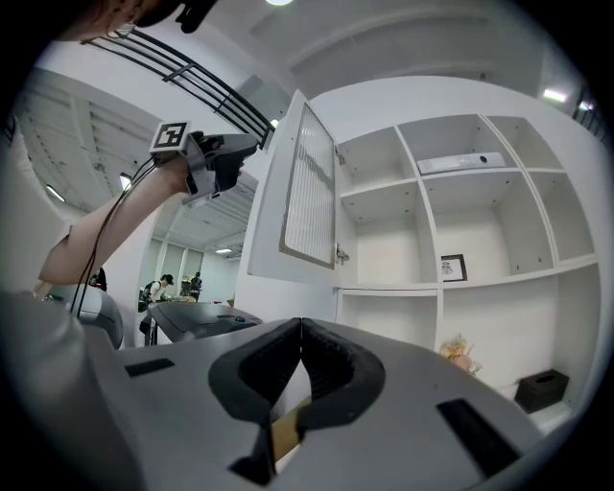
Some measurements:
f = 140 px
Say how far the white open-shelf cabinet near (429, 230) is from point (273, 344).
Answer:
Approx. 44.8 centimeters
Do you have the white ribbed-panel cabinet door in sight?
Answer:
Yes
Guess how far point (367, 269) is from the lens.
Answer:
Approx. 60.2 centimeters
